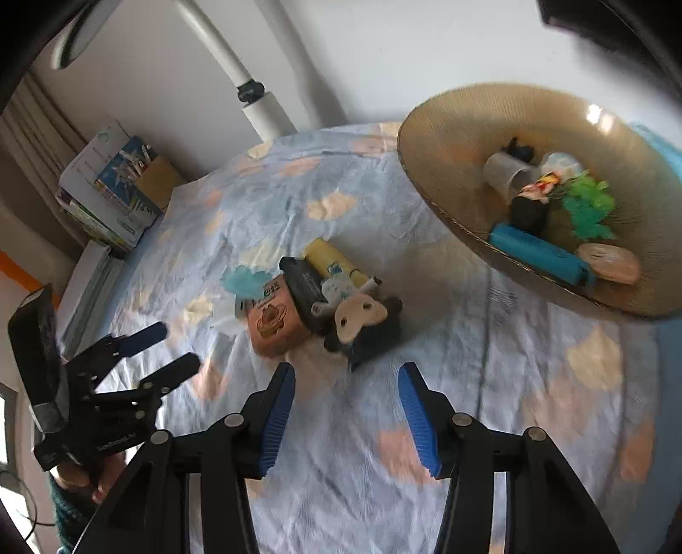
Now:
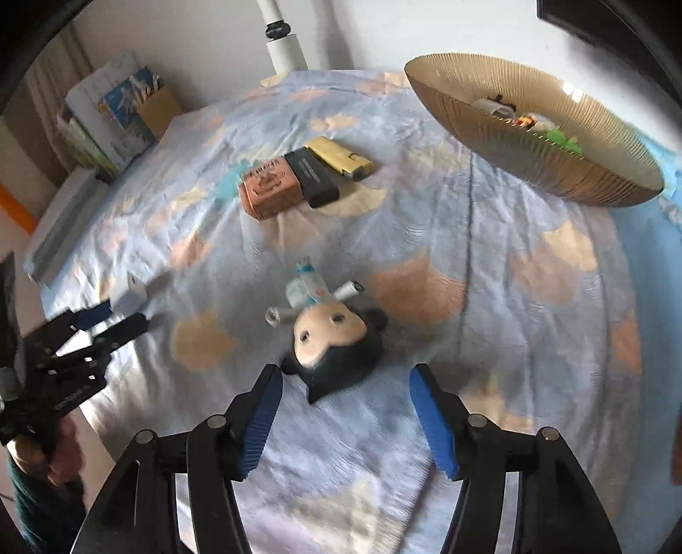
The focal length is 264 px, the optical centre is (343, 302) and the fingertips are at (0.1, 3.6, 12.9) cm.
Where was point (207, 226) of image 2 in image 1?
[220, 357]
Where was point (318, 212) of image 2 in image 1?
[323, 354]
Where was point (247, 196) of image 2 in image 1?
[252, 332]
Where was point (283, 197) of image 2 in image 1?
[287, 338]
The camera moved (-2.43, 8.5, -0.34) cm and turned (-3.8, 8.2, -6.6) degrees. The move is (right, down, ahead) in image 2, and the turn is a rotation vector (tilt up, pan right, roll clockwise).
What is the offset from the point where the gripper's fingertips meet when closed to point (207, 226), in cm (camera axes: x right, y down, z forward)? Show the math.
In image 1: (220, 357)
Lens distortion: too large to triangulate
Depth by eye: about 20.1 cm
Right of the camera: about -11.9 cm
Down from the camera: about -6.6 cm
Offset = (right, down, depth) - fingertips = (-11.9, -6.6, 20.1) - (0.1, 3.6, 12.9) = (-12.0, -10.2, 7.2) cm
If I closed now, would that point be between the fingertips? no
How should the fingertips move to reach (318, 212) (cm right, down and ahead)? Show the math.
In image 1: (323, 354)
Lens distortion: small
With the camera's turn undone = (323, 354) rotated by (3.8, -8.2, 6.6) degrees = (280, 332)
Disparity in y = 332 - 212 = 120 px
Pixels from centre = 332 - 302 = 30 px
Depth = (focal length * move down - pixels from centre * move ahead) / disparity = (264 * 8.5 - 30 * (-0.34)) / 120 = (2244 - (-10.2)) / 120 = 2254.2 / 120 = 18.8 cm
Right of the camera: about -1.9 cm
Down from the camera: about -6.7 cm
Offset = (right, down, depth) - fingertips = (-1.9, -6.7, 18.8) - (0.1, 3.6, 12.9) = (-2.0, -10.3, 5.9) cm
If I closed now, would that point be between the fingertips? no
